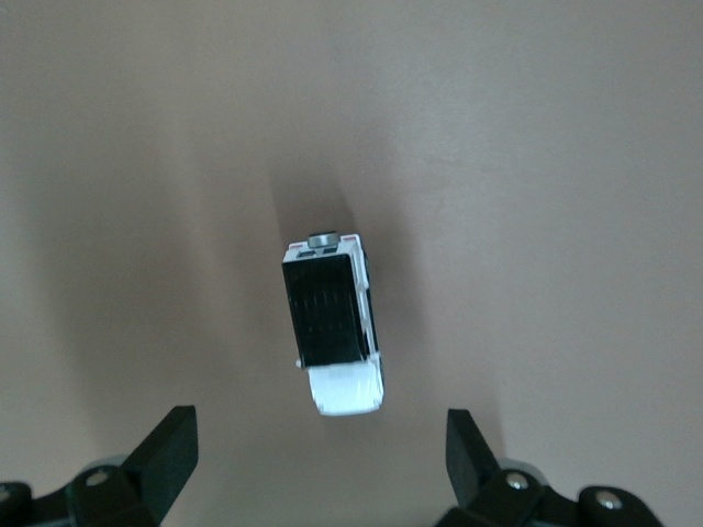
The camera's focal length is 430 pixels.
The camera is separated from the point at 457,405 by 0.320 m.
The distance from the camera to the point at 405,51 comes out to 0.276 m.
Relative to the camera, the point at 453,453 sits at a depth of 0.139 m.
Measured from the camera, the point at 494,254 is 0.296 m away.
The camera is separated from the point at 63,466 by 0.359 m.
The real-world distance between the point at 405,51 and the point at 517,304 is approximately 0.189 m.
